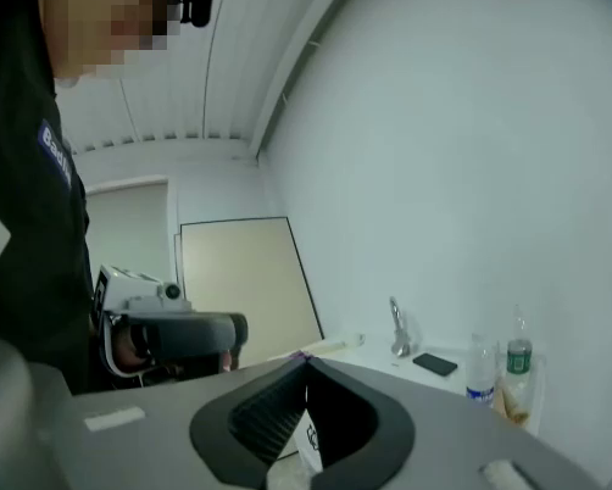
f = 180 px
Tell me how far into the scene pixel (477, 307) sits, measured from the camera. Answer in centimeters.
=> 43.2 centimeters
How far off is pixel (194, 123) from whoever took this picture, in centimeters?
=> 159.2 centimeters
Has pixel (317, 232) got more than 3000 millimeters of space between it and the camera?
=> no
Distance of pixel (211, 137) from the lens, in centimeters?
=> 183.6 centimeters
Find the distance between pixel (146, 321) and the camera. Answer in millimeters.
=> 101 millimeters
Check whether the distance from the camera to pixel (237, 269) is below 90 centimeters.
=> no
